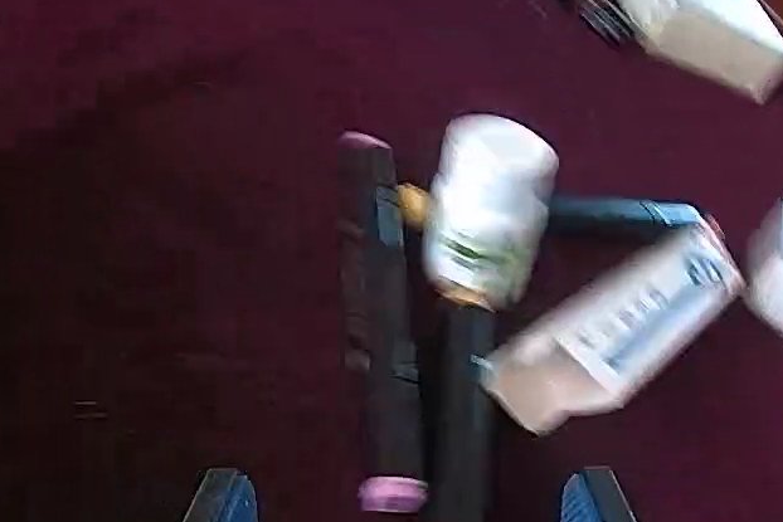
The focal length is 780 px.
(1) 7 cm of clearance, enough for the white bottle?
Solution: Yes.
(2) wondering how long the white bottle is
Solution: 6.4 cm.
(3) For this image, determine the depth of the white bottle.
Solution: 24.3 cm.
